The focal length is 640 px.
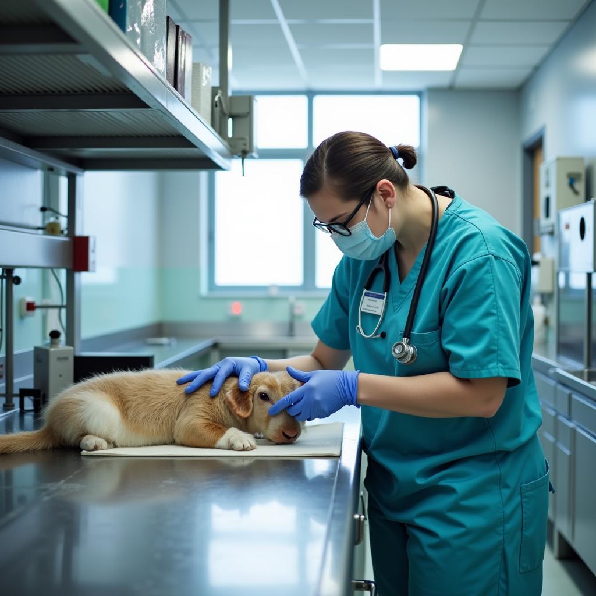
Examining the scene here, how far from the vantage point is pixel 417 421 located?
4.76 feet

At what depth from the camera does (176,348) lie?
14.9ft

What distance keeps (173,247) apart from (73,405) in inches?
173

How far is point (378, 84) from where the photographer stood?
18.0 feet

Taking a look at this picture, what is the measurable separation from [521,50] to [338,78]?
4.86ft

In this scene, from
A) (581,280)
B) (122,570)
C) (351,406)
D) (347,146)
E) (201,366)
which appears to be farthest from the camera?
(201,366)

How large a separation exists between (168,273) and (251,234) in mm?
855

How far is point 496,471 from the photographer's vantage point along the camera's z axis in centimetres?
140

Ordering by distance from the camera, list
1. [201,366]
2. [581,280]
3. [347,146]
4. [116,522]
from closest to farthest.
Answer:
[116,522] → [347,146] → [581,280] → [201,366]

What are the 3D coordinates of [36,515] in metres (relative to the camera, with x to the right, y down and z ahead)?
(-0.44, 0.37, 1.08)

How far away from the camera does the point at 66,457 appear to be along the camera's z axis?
56.9 inches

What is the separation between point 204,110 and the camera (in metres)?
2.13

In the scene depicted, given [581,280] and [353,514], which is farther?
[581,280]

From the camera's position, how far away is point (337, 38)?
4.36 meters

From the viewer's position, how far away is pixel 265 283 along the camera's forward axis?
602cm

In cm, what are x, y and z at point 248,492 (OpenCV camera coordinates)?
(-9, 36, 120)

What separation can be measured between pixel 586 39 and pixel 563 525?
9.12ft

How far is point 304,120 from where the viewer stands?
5.86 meters

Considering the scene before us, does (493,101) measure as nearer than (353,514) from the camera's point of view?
No

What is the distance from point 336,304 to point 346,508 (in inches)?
31.1

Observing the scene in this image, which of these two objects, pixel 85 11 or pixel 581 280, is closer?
pixel 85 11

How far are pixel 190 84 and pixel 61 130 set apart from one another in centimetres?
40

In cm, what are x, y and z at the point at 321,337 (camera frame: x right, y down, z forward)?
(7, 11, 185)
